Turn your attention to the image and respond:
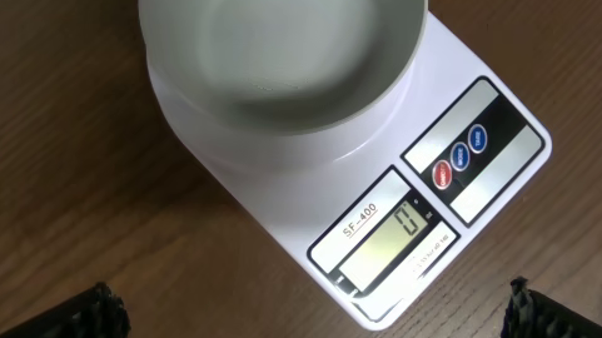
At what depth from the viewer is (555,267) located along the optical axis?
0.760 feet

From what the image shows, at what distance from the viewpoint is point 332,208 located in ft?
0.716

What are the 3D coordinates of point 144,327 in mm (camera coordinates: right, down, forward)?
(-90, 91, 236)

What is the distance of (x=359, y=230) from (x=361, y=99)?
0.076 m

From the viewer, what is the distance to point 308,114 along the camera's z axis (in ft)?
0.662

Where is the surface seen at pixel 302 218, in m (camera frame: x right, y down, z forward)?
(0.001, 0.026, 0.218)

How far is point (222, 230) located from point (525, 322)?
0.590 ft

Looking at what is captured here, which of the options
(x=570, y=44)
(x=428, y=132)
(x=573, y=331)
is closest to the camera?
(x=573, y=331)

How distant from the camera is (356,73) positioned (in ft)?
0.673

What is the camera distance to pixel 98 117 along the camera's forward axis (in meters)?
0.252

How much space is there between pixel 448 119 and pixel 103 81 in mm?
208

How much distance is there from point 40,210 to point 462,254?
25.1 cm

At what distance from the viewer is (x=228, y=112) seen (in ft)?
0.644

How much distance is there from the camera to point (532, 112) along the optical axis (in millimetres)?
243

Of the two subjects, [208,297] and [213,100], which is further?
[208,297]

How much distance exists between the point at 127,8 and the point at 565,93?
27.9cm

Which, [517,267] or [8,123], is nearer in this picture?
[517,267]

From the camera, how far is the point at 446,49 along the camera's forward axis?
0.743 feet

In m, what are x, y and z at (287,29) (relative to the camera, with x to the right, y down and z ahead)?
(-0.007, -0.072, 0.209)

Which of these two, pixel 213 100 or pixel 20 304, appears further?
pixel 20 304

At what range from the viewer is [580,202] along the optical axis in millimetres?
235

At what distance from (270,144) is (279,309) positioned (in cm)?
10.7

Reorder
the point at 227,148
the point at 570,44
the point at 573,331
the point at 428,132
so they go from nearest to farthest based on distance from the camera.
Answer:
the point at 573,331
the point at 227,148
the point at 428,132
the point at 570,44
